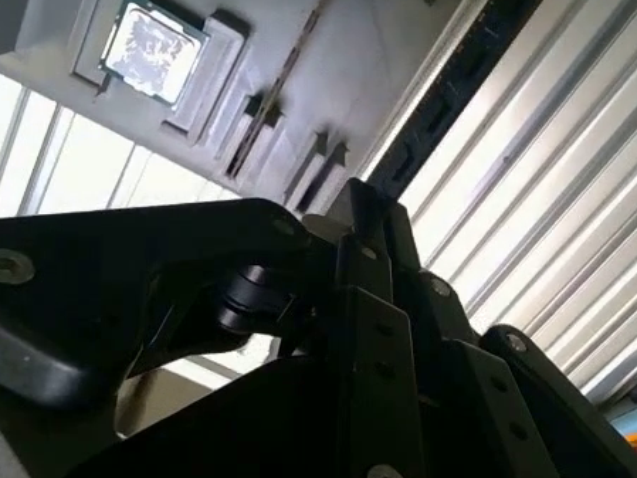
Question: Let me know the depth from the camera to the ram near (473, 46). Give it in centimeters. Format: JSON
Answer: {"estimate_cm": 13.5}

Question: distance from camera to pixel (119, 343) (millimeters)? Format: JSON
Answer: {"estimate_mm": 72}

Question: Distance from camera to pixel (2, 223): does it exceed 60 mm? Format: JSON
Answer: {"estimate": true}

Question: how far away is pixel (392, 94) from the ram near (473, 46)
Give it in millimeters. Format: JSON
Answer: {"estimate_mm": 120}

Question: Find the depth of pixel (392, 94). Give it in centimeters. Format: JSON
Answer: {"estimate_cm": 25.4}

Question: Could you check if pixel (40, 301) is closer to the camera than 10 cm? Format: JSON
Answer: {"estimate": true}

